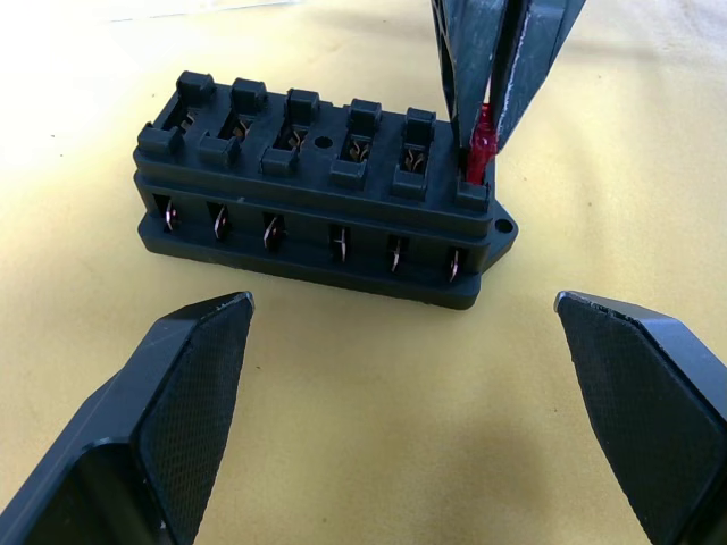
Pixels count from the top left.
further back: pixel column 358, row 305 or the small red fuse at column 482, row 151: pixel column 358, row 305
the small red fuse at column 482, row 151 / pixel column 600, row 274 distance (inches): 2.4
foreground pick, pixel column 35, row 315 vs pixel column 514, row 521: pixel column 514, row 521
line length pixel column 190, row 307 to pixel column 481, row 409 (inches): 2.8
